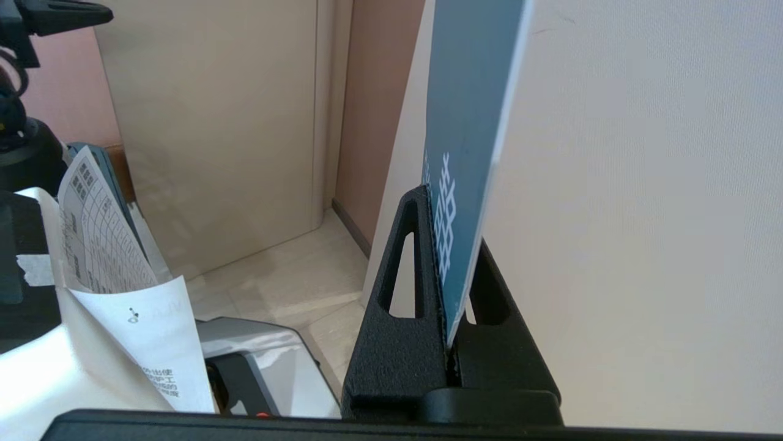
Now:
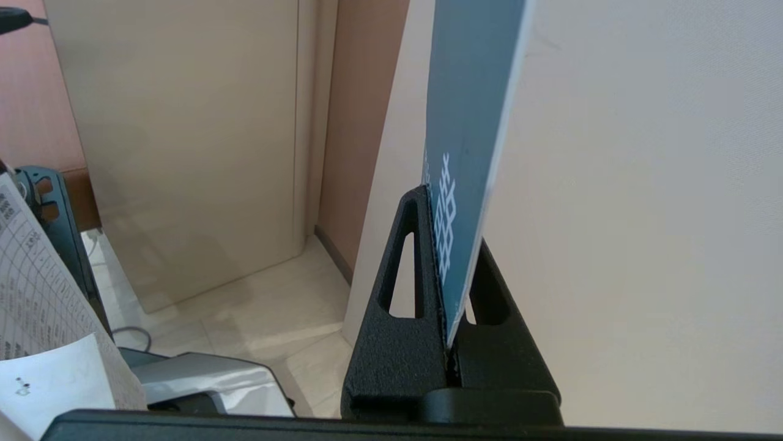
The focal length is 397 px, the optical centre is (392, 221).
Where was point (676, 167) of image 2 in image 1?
[684, 135]
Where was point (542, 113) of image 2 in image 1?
[558, 85]
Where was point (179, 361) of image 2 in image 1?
[214, 324]
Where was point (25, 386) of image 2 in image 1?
[135, 315]
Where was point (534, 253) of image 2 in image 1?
[547, 220]
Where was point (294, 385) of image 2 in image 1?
[317, 349]
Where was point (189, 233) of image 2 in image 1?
[214, 206]
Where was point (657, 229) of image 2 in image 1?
[665, 195]
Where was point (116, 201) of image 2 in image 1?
[147, 177]
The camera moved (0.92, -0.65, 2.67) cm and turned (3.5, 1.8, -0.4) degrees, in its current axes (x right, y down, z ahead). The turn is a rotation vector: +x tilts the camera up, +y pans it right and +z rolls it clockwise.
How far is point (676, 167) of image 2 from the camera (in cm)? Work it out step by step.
Match in image 1: (684, 135)
Lens distortion: small
Corrected for the turn = (684, 135) rotated by (-3.5, -1.8, 0.4) degrees = (663, 164)
Shift in x = 663 - 676 = -13 px
Pixels from centre = 663 - 392 = 271 px
Depth = (focal length * move right - pixels from centre * move ahead) / shift = (397 * 0.92 - 271 * 2.67) / (-13) = (365.24 - 723.57) / (-13) = -358.33 / (-13) = 27.6 cm
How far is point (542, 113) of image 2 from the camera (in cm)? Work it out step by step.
Match in image 1: (558, 85)
Lens distortion: small
Corrected for the turn = (558, 85) rotated by (-3.5, -1.8, 0.4) degrees = (541, 114)
Shift in x = 541 - 542 = -1 px, too small to triangulate
Estimated depth ≈ 34.5 cm
